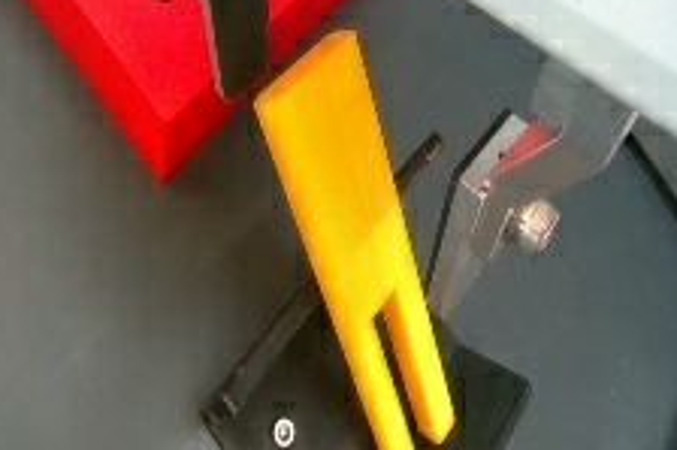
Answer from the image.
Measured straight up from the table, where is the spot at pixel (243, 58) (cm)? 8 cm
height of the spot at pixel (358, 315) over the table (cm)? 6 cm
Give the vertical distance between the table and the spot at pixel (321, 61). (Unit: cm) 10 cm
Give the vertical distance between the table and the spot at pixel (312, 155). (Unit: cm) 9 cm
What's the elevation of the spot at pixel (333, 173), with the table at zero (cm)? 9 cm
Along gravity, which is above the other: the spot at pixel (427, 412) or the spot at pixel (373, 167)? the spot at pixel (373, 167)
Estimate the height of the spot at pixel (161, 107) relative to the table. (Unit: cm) 5 cm
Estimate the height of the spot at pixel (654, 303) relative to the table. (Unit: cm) 0 cm
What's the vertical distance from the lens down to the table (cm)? 22 cm
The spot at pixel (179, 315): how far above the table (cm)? 0 cm
